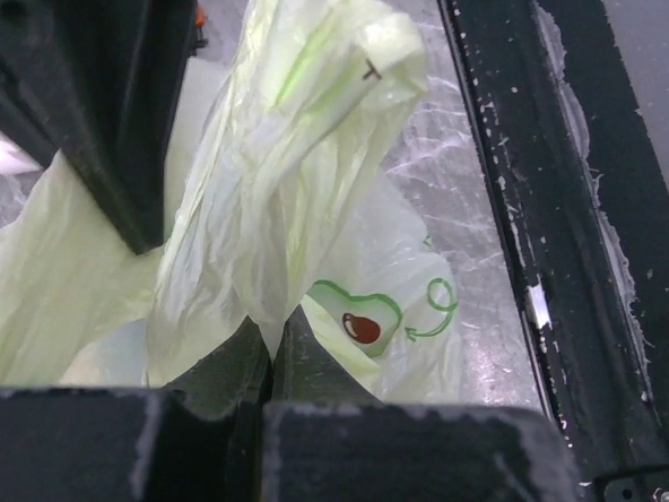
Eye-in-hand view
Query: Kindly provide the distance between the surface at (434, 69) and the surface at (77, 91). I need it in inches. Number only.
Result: 12.9
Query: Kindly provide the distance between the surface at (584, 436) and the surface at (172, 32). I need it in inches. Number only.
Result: 13.7
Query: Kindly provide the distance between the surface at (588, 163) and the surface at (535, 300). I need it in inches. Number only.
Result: 4.3
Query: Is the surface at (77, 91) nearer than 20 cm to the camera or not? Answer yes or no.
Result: Yes.
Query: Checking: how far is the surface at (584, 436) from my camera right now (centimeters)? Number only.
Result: 33.8
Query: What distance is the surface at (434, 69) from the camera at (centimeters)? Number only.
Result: 38.6
